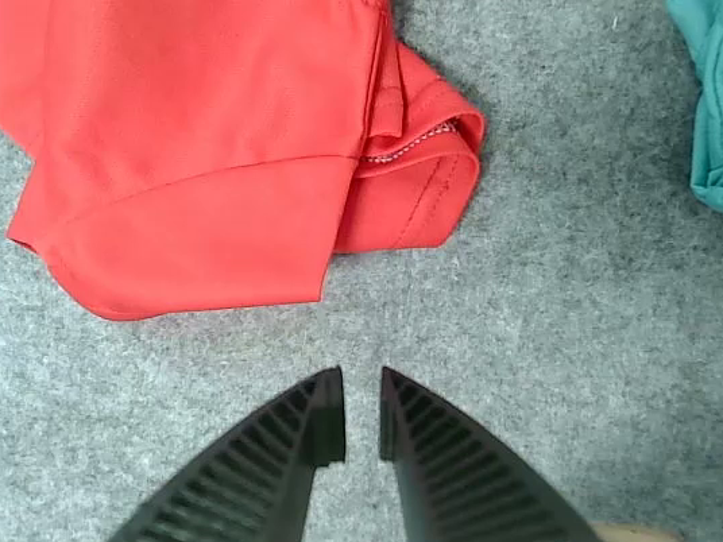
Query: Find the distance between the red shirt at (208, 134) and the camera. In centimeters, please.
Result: 23.4
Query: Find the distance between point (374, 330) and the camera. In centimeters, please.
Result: 24.7
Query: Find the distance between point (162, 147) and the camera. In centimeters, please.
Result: 23.5
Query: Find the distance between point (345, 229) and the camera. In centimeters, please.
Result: 22.6
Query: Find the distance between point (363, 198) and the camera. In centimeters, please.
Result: 22.4
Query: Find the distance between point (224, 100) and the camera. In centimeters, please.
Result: 23.1
